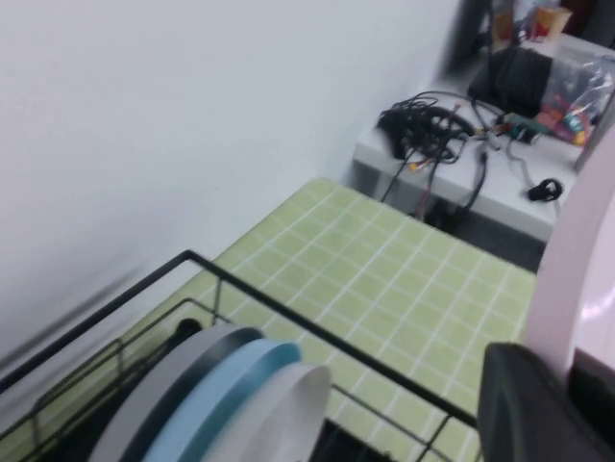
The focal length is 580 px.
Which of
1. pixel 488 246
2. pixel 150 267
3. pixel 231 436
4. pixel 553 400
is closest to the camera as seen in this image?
pixel 553 400

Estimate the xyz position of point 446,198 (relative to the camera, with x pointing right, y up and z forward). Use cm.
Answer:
(25.0, 7.0, 102.1)

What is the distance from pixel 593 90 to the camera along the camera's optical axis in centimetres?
118.1

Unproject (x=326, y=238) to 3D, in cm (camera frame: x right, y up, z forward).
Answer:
(3.3, 0.1, 86.6)

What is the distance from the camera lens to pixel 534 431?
0.258ft

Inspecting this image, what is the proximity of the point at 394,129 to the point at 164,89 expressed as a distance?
0.66 m

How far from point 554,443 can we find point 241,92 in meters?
0.54

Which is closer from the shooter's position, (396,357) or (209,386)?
(209,386)

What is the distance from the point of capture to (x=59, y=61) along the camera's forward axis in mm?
375

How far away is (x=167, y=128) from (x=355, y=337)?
35.3 centimetres

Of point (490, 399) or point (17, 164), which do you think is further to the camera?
point (17, 164)

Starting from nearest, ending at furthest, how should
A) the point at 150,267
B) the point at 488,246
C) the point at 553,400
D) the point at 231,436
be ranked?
1. the point at 553,400
2. the point at 231,436
3. the point at 150,267
4. the point at 488,246

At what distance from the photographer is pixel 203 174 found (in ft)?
1.91

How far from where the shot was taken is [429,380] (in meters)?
0.68

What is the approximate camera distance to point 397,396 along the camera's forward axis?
26.84 inches

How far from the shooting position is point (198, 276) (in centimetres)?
73.0

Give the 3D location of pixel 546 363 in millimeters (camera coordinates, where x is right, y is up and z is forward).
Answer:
(41, -21, 100)

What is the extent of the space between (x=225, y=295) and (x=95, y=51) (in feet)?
1.38

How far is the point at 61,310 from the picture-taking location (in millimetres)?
488

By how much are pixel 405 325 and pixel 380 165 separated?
38.3 cm

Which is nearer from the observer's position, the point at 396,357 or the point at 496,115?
the point at 396,357

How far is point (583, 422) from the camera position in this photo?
81 millimetres

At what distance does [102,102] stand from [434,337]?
49.6cm
